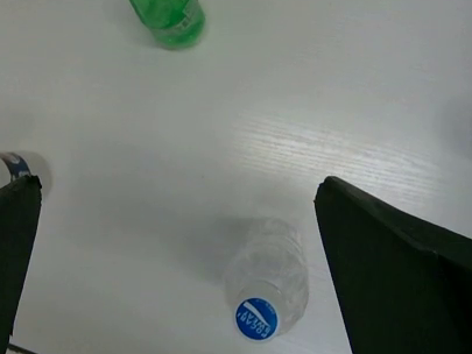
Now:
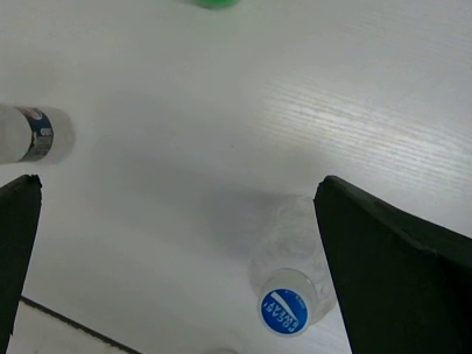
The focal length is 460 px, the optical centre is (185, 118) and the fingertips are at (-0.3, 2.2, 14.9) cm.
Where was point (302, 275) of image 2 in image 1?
[272, 286]
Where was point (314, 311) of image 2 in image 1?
[283, 317]
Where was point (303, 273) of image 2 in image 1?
[273, 284]
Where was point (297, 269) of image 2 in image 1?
[268, 281]
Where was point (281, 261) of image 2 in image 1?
[253, 275]
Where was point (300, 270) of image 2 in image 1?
[270, 282]
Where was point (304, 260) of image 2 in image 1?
[275, 272]
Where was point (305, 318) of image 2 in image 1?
[276, 323]
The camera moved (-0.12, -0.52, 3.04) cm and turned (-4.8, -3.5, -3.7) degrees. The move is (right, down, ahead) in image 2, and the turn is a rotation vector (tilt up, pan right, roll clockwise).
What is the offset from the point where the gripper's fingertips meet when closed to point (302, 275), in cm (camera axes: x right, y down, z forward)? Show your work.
In image 1: (272, 286)
Lens distortion: small
Corrected for the turn = (272, 286) rotated by (4.8, 3.5, 3.7) degrees = (289, 251)
Shift in y = 251 - 275 = -24 px
Pixels from centre = 251 - 118 = 133 px
Depth = (focal length · move down - pixels from centre · move ahead) / shift = (460 · (-0.52) - 133 · 3.04) / (-24) = (-239.2 - 404.32) / (-24) = -643.52 / (-24) = 26.8 cm
Right of the camera = (x - centre x) · depth / focal length = (302 - 185) · 26.8 / 460 = 6.8 cm
Down from the camera = (y - centre y) · depth / focal length = (275 - 118) · 26.8 / 460 = 9.1 cm
Offset = (right, down, depth) - fingertips = (6.8, 9.1, 26.8) - (-0.3, 2.2, 14.9) = (7.1, 6.9, 11.9) cm
Is that point where the fingertips would close? no
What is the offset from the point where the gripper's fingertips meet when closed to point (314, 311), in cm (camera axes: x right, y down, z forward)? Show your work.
In image 1: (283, 317)
Lens distortion: small
Corrected for the turn = (283, 317) rotated by (4.8, 3.5, 3.7) degrees = (297, 282)
Shift in y = 282 - 311 = -29 px
Pixels from centre = 282 - 118 = 164 px
Depth = (focal length · move down - pixels from centre · move ahead) / shift = (460 · (-0.52) - 164 · 3.04) / (-29) = (-239.2 - 498.56) / (-29) = -737.76 / (-29) = 25.4 cm
Right of the camera ≈ 7.2 cm
Down from the camera ≈ 10.8 cm
Offset = (right, down, depth) - fingertips = (7.2, 10.8, 25.4) - (-0.3, 2.2, 14.9) = (7.5, 8.6, 10.5) cm
Is that point where the fingertips would close? no
